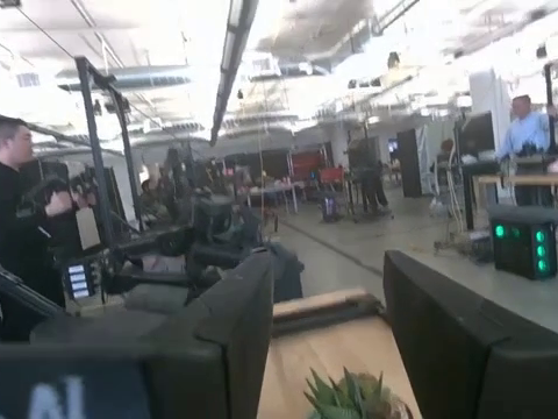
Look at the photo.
2.1 cm: is the dark housing near [90, 378] farther than that from the camera? Yes or no?
Answer: yes
the plant near [348, 399] or pixel [347, 180] nearer to camera
Answer: the plant near [348, 399]
Pixel [278, 196] and pixel [180, 253]: which one is nearer to the camera?
Answer: pixel [180, 253]
what depth is pixel [314, 225] at
[cm] A rough figure will do.
Answer: 579 cm
How far back from the lens is pixel [324, 364] in cm? A rough figure will do.
Answer: 64 cm
How far away does pixel [331, 118] sit from the point where this was shot in cm? A rough figure will do.
Answer: 549 cm
How much distance separates the camera from pixel [7, 393] in cm? A rough figure will do.
Answer: 4 cm
